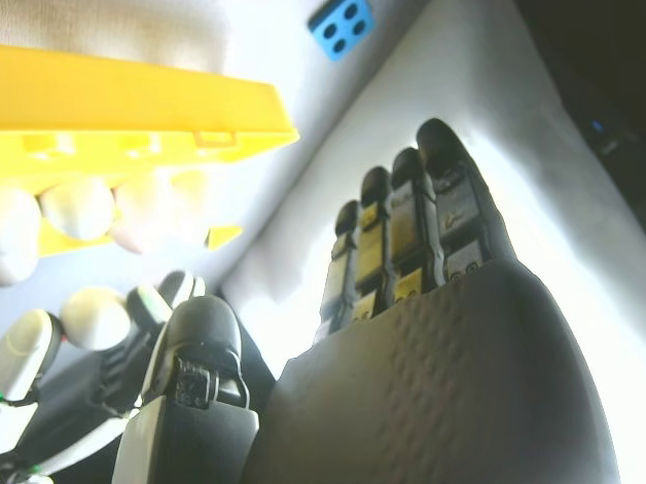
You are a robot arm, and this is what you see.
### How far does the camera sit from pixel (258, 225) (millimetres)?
482 millimetres.

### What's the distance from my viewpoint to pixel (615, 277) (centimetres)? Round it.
Maybe 23 centimetres.

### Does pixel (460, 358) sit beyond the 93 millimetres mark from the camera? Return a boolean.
false

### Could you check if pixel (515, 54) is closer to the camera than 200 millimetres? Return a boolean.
false

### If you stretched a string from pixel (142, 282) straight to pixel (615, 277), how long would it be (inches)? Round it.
About 19 inches apart.

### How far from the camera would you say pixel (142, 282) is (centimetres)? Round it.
43 centimetres or so.

